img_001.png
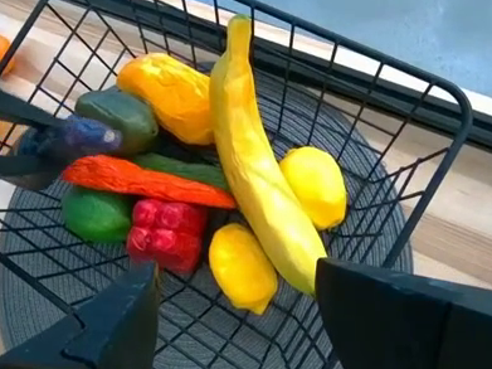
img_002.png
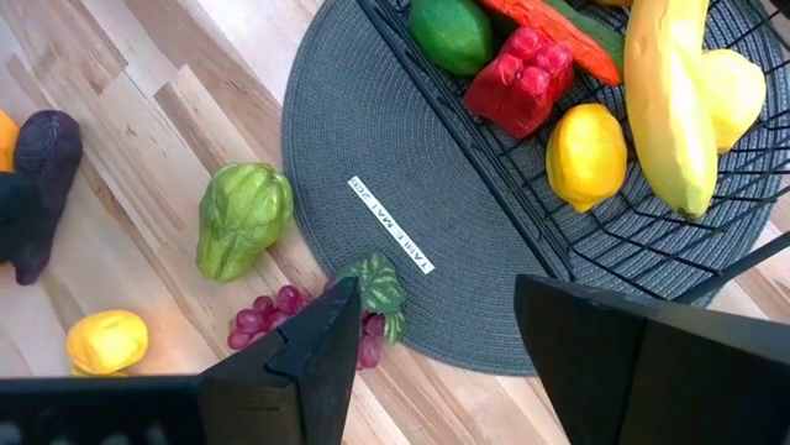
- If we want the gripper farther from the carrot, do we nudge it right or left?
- left
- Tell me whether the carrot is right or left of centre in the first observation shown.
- left
